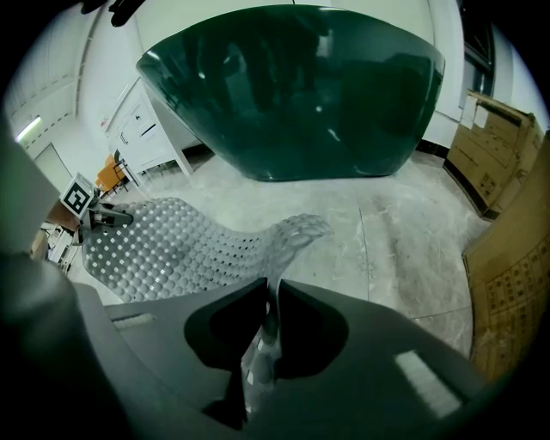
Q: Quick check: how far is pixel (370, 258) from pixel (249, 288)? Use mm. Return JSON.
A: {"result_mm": 319}
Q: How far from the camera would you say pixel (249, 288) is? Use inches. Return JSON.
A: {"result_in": 3.4}
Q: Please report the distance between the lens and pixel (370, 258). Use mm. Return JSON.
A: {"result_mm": 268}
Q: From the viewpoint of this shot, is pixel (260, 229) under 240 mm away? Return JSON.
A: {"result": false}
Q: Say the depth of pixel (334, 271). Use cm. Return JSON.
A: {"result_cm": 26.9}
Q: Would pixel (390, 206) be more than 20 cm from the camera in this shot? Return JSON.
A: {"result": true}
